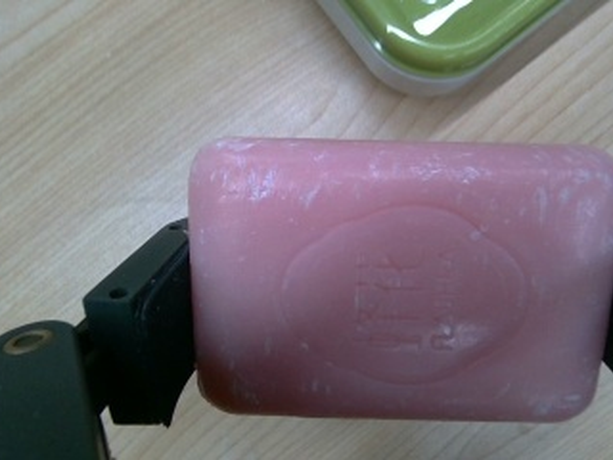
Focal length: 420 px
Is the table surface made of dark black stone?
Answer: No, it looks like light wood.
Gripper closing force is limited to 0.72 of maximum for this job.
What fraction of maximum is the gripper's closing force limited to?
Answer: 0.72 of maximum
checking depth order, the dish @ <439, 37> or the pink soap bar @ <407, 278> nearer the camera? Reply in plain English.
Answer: Between the dish @ <439, 37> and the pink soap bar @ <407, 278>, the lens is nearest to the pink soap bar.
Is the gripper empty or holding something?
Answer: It is holding something between its jaws.
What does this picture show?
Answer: A black gripper is holding a pink bar with an oval stamp above a light wood-grain surface, with a shiny green object with a pale rim near the top.
